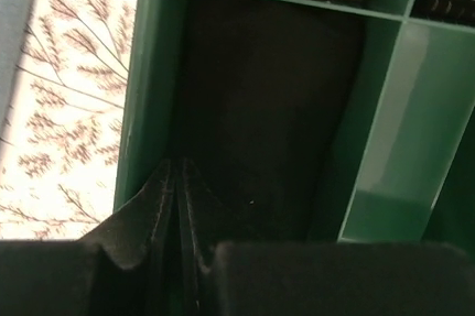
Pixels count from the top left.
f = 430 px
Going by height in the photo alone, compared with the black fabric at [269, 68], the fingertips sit lower.
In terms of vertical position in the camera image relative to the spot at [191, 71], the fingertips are further down.
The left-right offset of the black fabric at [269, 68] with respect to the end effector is 3.3 centimetres right.
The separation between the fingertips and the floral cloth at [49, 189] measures 9.9 centimetres.
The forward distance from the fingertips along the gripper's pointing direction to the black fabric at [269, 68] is 2.9 centimetres.
